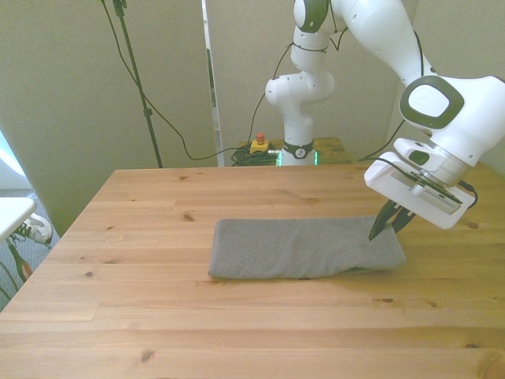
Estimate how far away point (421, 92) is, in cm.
54.2
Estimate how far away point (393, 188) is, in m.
0.574
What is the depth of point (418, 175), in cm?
55.7
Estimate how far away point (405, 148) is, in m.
0.531
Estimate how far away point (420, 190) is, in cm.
57.0
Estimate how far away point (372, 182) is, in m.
0.574
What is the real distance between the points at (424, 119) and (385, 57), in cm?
21.6
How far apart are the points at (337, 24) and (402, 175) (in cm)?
45.0
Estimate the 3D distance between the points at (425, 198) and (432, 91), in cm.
19.1
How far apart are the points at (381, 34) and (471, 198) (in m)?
0.370
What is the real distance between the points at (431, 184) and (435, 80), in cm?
17.9
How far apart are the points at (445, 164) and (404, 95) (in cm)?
14.7
